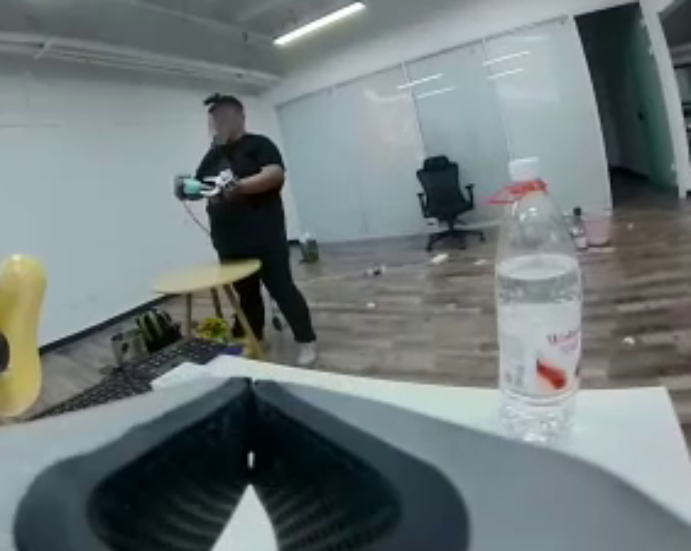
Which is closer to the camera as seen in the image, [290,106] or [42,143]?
[42,143]

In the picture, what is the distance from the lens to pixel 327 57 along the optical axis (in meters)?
4.868

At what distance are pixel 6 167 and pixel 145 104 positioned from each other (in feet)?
5.905

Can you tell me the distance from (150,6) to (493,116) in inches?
162.51

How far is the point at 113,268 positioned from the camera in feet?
10.784

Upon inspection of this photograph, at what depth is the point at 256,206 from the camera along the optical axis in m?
1.917

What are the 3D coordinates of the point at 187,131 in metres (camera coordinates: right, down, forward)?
(-1.938, -1.791, 4.074)

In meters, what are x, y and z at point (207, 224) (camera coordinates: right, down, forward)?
(-1.710, -0.617, 4.358)

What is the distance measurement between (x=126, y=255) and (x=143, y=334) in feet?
5.003

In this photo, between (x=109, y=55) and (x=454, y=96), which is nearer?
(x=109, y=55)

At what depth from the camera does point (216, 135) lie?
74.30 inches

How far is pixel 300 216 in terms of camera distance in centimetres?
586.3

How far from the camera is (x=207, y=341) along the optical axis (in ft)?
2.570

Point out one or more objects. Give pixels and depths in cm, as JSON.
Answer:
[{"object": "soap", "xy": [13, 329], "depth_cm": 14.1}]

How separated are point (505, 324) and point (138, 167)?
4.104 m

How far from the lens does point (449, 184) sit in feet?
14.484

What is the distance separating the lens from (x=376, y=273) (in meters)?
3.866
